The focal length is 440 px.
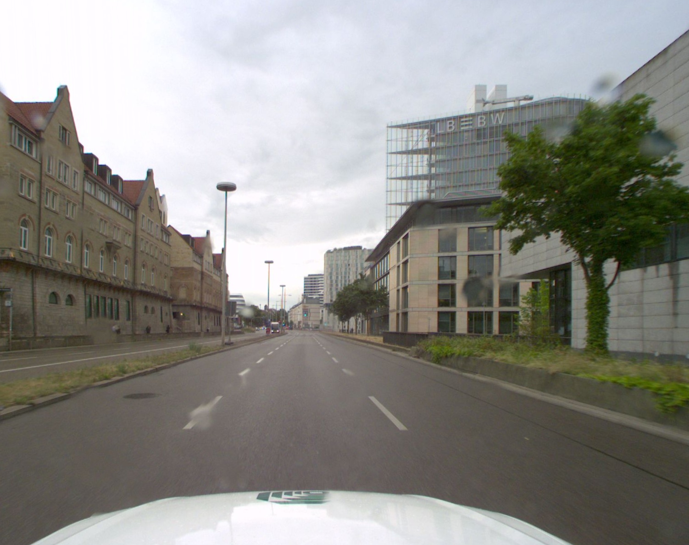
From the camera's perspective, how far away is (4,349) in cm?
2292

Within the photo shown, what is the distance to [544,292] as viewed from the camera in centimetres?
4077

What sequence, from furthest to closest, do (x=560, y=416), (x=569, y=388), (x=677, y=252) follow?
(x=677, y=252) → (x=569, y=388) → (x=560, y=416)

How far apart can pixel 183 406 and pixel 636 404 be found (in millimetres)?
7515

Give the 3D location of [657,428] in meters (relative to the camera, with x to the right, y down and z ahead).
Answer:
(4.15, 2.11, 6.42)

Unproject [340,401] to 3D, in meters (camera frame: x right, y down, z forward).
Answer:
(-0.13, 2.50, 8.54)

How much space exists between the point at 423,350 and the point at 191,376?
33.4 ft

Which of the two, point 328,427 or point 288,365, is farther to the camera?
point 288,365

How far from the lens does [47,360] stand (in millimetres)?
18267

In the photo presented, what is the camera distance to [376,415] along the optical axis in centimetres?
734

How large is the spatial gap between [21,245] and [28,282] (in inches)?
108

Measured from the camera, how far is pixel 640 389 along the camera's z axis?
7.31m

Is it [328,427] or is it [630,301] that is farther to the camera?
[630,301]

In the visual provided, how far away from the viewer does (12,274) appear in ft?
96.7

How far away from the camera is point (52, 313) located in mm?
33765

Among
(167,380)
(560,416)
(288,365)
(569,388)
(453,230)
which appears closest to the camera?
(560,416)

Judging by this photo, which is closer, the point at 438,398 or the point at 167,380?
the point at 438,398

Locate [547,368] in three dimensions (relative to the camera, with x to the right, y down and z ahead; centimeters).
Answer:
(435, 213, 1028)

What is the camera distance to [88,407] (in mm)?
7555

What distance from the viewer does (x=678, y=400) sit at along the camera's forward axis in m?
6.54

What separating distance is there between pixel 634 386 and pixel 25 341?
2977 centimetres

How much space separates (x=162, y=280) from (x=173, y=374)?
54492 millimetres

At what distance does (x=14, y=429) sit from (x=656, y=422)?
923cm
